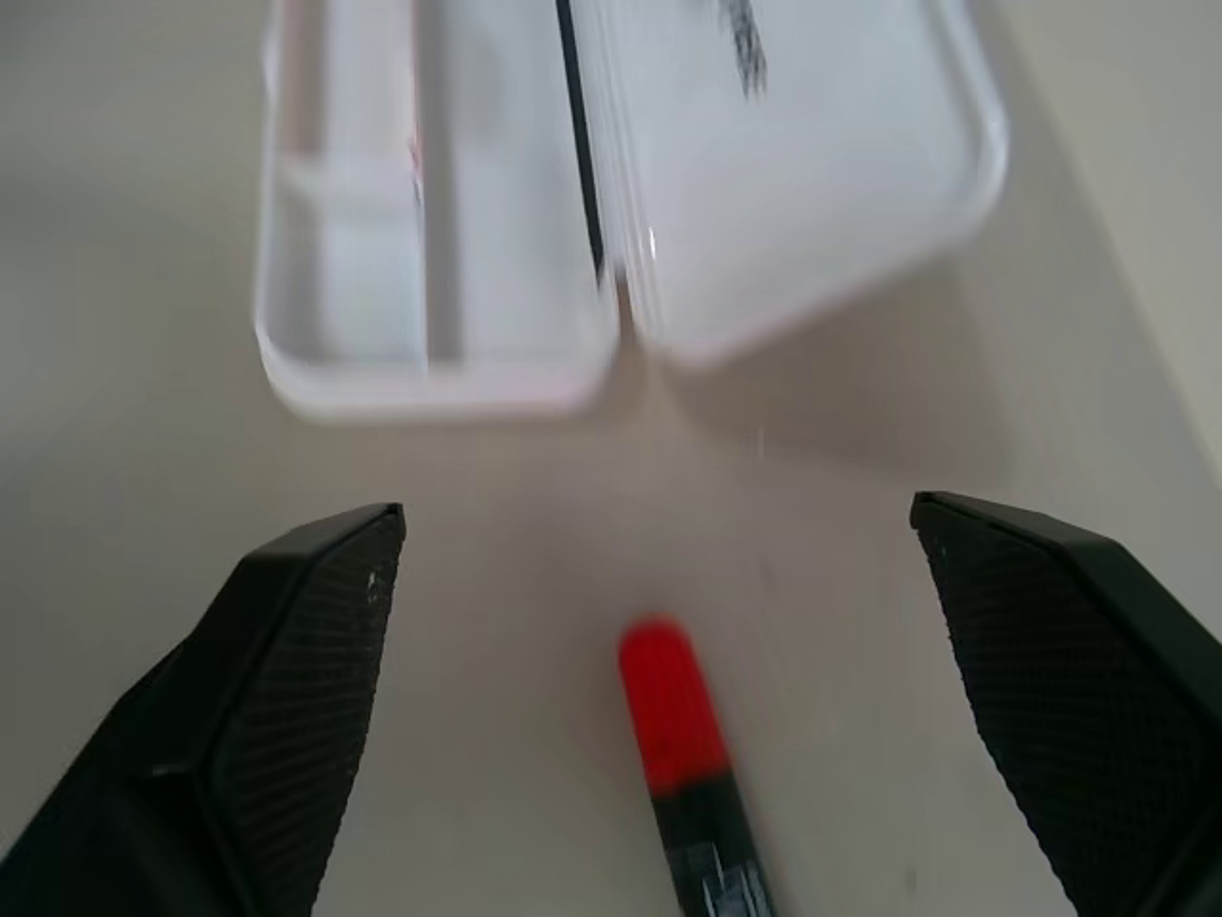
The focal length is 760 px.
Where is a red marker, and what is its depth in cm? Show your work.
Location: (694, 791)
Edge pixels: (649, 786), (729, 762)
Size in the image = √((729 − 649)² + (786 − 762)²) = 84 px
True size ≈ 2.0 cm
Distance = focal length × true size / size in the image = 760 × 2.0 / 84 = 18.1 cm
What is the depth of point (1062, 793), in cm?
7.0
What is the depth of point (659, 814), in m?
0.172
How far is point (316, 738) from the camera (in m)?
0.070
